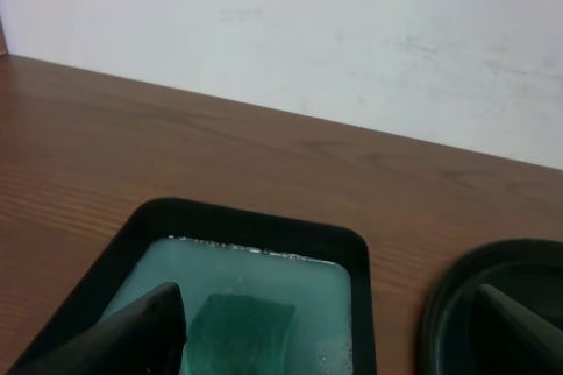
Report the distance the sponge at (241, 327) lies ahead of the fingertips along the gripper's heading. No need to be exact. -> 4 in
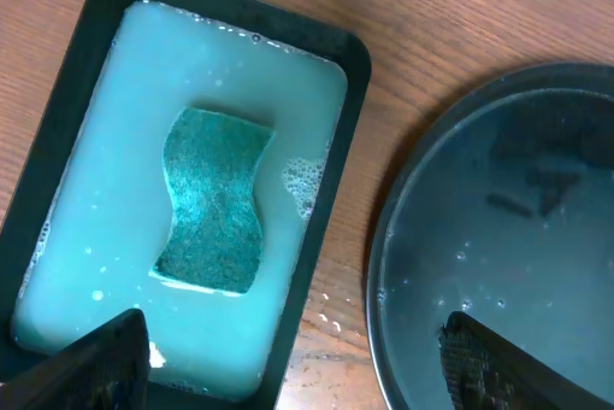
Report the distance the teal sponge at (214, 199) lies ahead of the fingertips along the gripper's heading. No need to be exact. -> 6 in
